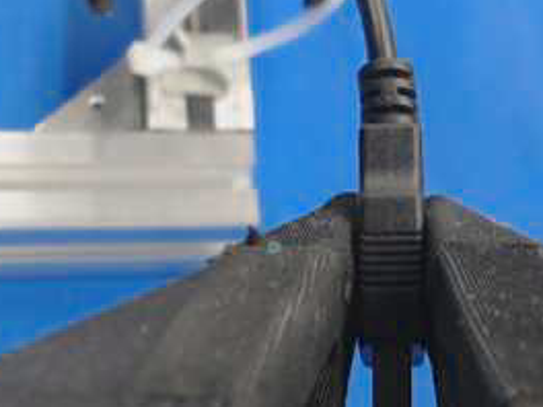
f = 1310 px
| greater camera distance (pixel (x=107, y=260), pixel (x=449, y=85)) | Pixel (x=449, y=85) |
| distance camera to pixel (x=453, y=235) | 136 mm |
| pixel (x=219, y=299) z-depth | 104 mm |
| depth at pixel (x=323, y=237) | 138 mm |
